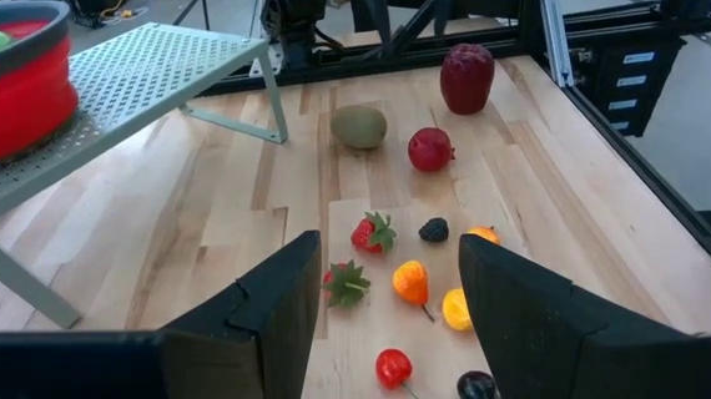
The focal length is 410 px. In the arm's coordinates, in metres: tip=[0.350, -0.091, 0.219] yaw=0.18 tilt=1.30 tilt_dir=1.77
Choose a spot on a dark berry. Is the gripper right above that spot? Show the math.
Dark berry: at (434, 231)
Going straight down, the gripper lands: below the picture
Offset right in the picture ≈ 0.050 m
Offset up in the picture ≈ 0.190 m
Picture right, in the arm's axes = (cos(yaw), sin(yaw)) = (cos(0.18), sin(0.18)) = (0.984, 0.179)
Picture up, in the arm's axes = (-sin(yaw), cos(yaw)) = (-0.179, 0.984)
Move = offset right * picture right + offset up * picture up = 0.050 * (0.984, 0.179) + 0.190 * (-0.179, 0.984) = (0.015, 0.196) m
Target = tip + move = (0.350, -0.091) + (0.015, 0.196) = (0.365, 0.105) m
Length of the move = sqrt(0.015^2 + 0.196^2) = 0.197 m
Lined up (within 0.02 m)? 0.197 >= 0.02, so no
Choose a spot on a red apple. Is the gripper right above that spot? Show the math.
Red apple: at (468, 64)
Going straight down, the gripper lands: below the picture
Offset right in the picture ≈ 0.119 m
Offset up in the picture ≈ 0.391 m
Picture right, in the arm's axes = (cos(yaw), sin(yaw)) = (cos(0.18), sin(0.18)) = (0.984, 0.179)
Picture up, in the arm's axes = (-sin(yaw), cos(yaw)) = (-0.179, 0.984)
Move = offset right * picture right + offset up * picture up = 0.119 * (0.984, 0.179) + 0.391 * (-0.179, 0.984) = (0.047, 0.406) m
Target = tip + move = (0.350, -0.091) + (0.047, 0.406) = (0.397, 0.315) m
Length of the move = sqrt(0.047^2 + 0.406^2) = 0.409 m
Lined up (within 0.02 m)? 0.409 >= 0.02, so no
